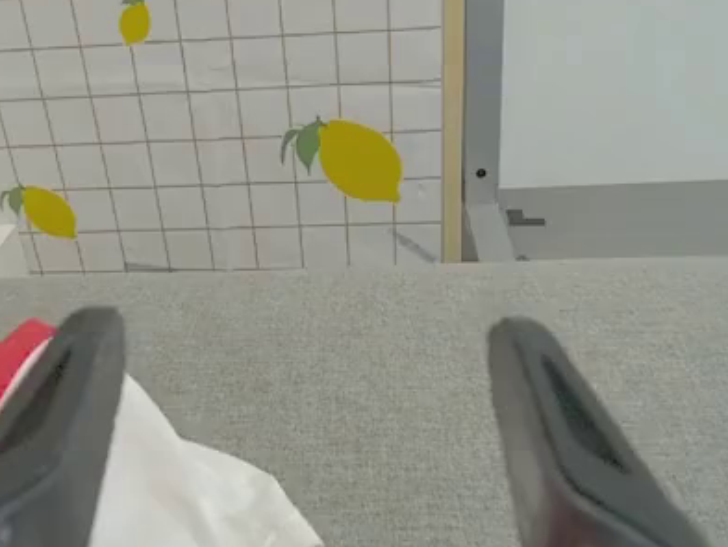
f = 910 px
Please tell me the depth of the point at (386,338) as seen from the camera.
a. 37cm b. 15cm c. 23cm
a
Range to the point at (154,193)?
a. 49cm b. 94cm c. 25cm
b
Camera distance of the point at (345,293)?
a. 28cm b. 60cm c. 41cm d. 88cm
c
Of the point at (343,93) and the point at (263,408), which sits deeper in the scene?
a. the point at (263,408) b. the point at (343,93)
b
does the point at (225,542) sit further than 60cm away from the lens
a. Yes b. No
b
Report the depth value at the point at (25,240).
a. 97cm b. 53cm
a
